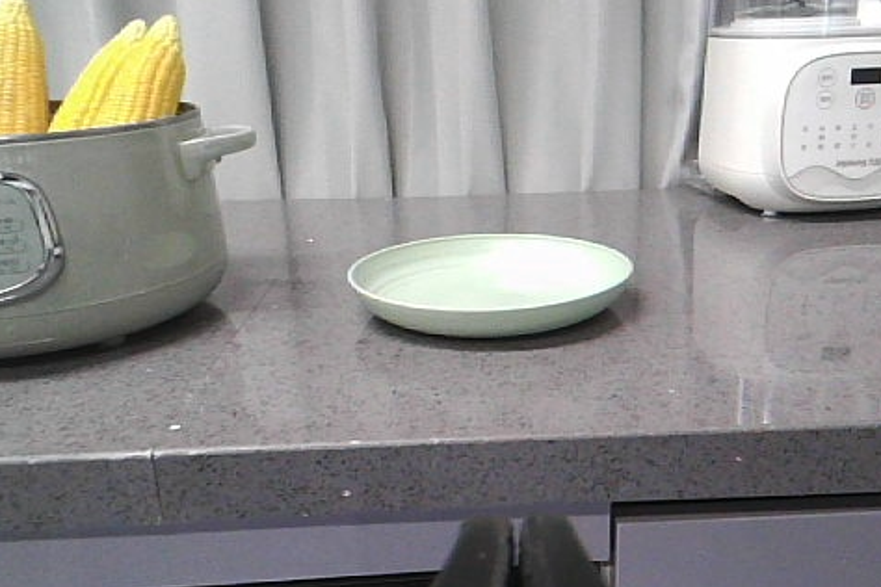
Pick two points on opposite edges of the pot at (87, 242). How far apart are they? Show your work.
Real span ≈ 12.3 cm
Edge pixels: (72, 131), (102, 341)
Apparent span = √((102 - 72)² + (341 - 131)²) = 212 px
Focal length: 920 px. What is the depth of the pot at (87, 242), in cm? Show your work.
Depth = focal length × real span / apparent span = 920 × 12.3 / 212 = 53.4 cm
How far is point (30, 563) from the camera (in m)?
0.465
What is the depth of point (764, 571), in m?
0.497
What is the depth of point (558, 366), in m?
0.538
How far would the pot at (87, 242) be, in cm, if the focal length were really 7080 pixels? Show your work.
Depth = focal length × real span / apparent span = 7080 × 12.3 / 212 = 410.8 cm
